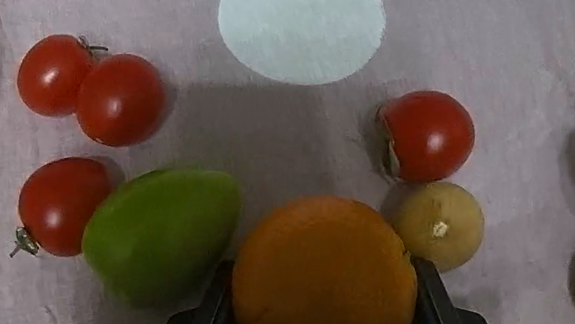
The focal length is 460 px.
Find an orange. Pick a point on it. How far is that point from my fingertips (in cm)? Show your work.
Where the fingertips would meet: at (327, 273), depth ≈ 13.1 cm
Orange: at (322, 275), depth ≈ 9.0 cm
Forward = object depth − fingertip depth = 9.0 − 13.1 = -4.1 cm
Right of the fingertips ≈ -0.1 cm
Down from the fingertips ≈ -1.0 cm
Straight-line distance = √(forward² + right² + down²) = √((-4.1)² + (-0.1)² + (-1.0)²) = 4.2 cm
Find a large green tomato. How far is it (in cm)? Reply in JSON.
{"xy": [166, 228], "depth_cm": 10.3}
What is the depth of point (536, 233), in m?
0.146
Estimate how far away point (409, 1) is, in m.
0.184
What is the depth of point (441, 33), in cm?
17.7
